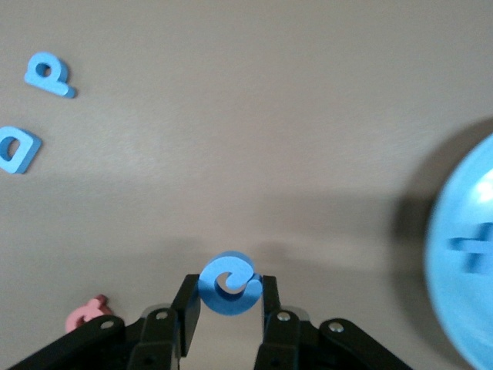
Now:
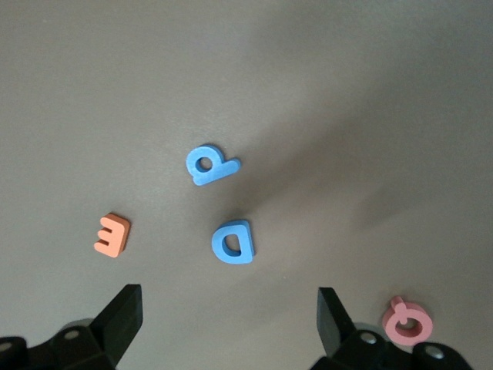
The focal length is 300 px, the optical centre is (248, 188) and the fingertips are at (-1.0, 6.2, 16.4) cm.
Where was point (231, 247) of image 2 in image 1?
[10, 152]
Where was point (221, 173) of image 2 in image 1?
[50, 86]
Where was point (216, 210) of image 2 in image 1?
[22, 112]
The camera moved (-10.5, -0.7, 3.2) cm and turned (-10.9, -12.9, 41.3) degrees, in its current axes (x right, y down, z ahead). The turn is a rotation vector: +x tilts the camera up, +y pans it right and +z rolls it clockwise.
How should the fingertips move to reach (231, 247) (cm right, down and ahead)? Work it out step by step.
Same point in image 1: (10, 152)
Lens distortion: small
Without the rotation = (10, 152) rotated by (10.9, 12.9, -41.3) degrees = (113, 230)
Shift in x = 113 − 231 = -118 px
Pixels from centre = 113 − 248 = -135 px
Depth = (focal length × move right − pixels from centre × move ahead) / shift = (300 × (-10.5) − (-135) × 3.2) / (-118) = (-3150 − (-432)) / (-118) = -2718 / (-118) = 23.0 cm
Right of the camera = (x − centre x) × depth / focal length = (231 − 248) × 23.0 / 300 = -1.3 cm
Down from the camera = (y − centre y) × depth / focal length = (247 − 188) × 23.0 / 300 = 4.5 cm
From the fingertips = (right, down, depth) − fingertips = (-1.3, 4.5, 23.0) − (-1.0, 6.2, 16.4) = (-0.3, -1.7, 6.6) cm
Between the fingers? no
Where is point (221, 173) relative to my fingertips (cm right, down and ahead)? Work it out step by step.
Same point in image 1: (50, 86)
Lens distortion: small
Without the rotation = (50, 86) rotated by (10.9, 12.9, -41.3) degrees = (93, 165)
Shift in x = 93 − 221 = -128 px
Pixels from centre = 93 − 248 = -155 px
Depth = (focal length × move right − pixels from centre × move ahead) / shift = (300 × (-10.5) − (-155) × 3.2) / (-128) = (-3150 − (-496)) / (-128) = -2654 / (-128) = 20.7 cm
Right of the camera = (x − centre x) × depth / focal length = (221 − 248) × 20.7 / 300 = -1.9 cm
Down from the camera = (y − centre y) × depth / focal length = (173 − 188) × 20.7 / 300 = -1.0 cm
From the fingertips = (right, down, depth) − fingertips = (-1.9, -1.0, 20.7) − (-1.0, 6.2, 16.4) = (-0.9, -7.2, 4.3) cm
Between the fingers? no
